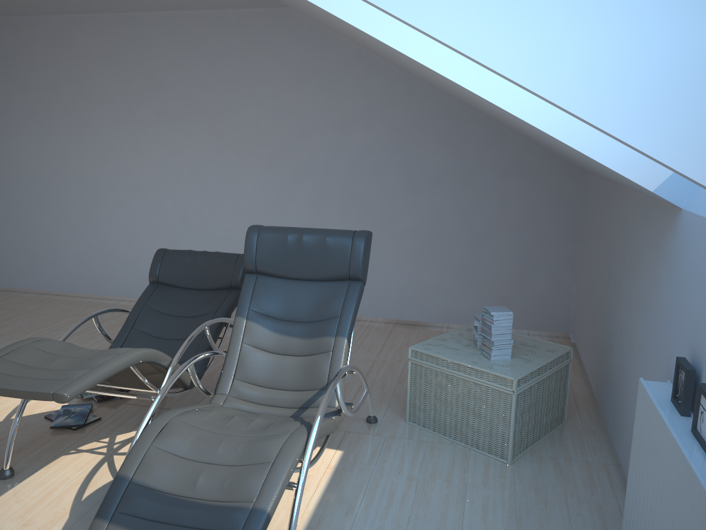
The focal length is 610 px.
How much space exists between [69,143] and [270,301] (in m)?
4.14

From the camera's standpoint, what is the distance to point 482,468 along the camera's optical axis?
336 cm

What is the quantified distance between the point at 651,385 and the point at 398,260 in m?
3.47

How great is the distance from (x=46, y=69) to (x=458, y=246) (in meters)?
4.58

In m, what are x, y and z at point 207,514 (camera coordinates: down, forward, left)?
(0.91, 2.24, 0.53)

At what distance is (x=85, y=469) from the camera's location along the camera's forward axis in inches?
130

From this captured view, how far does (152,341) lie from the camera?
3.99 m

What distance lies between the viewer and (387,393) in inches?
171

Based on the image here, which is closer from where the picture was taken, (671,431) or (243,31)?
(671,431)

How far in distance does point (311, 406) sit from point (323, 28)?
3782 mm

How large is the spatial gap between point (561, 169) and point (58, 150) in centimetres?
508

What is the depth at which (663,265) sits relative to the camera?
2786 millimetres

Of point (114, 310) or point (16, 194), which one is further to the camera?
point (16, 194)

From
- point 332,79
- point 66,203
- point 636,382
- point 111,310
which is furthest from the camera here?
point 66,203

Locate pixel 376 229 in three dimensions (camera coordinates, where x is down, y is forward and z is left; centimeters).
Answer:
(-34, 585, -23)

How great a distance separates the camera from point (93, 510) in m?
2.94

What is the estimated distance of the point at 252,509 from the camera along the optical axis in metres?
2.23

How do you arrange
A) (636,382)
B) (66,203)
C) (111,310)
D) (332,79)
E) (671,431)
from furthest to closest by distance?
(66,203) > (332,79) > (111,310) > (636,382) > (671,431)

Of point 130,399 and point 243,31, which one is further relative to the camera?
point 243,31

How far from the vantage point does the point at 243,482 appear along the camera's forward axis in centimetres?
234

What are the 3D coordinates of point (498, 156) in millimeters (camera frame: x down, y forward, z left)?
(-964, 5464, -1303)

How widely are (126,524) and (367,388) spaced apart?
167 cm

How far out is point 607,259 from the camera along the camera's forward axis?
13.6 feet
